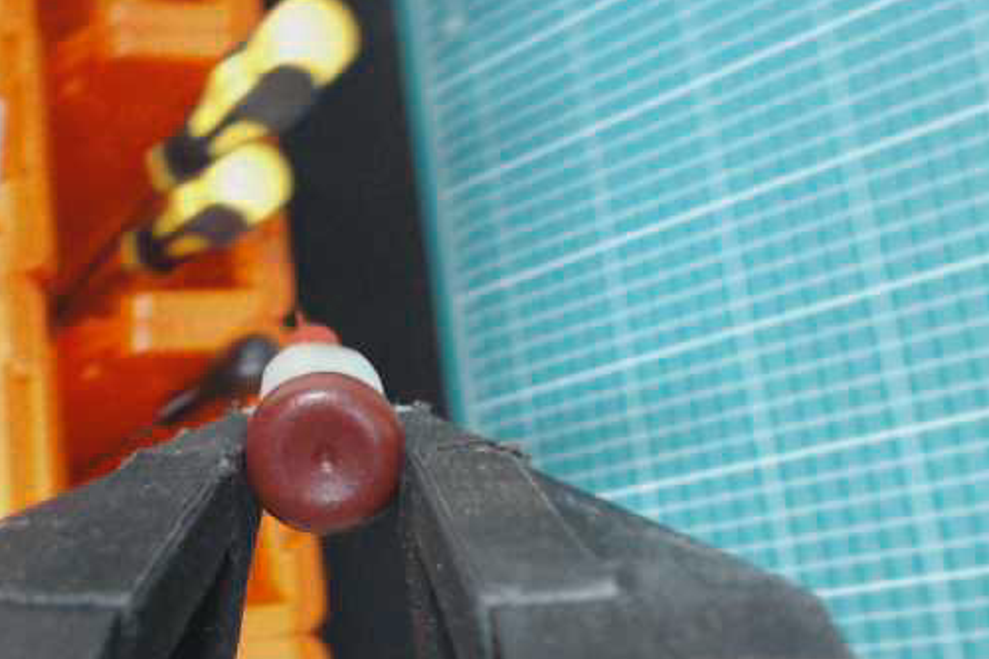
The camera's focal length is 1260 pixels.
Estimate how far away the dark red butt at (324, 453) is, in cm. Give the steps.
Actual size ~ 1.8 cm
Edge pixels: (324, 373), (324, 533)
Apparent size = 533 - 373 = 160 px
Depth = focal length * actual size / apparent size = 1260 * 1.8 / 160 = 14.2 cm
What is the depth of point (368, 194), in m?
0.611
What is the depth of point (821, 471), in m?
0.446
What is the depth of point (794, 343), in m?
0.456
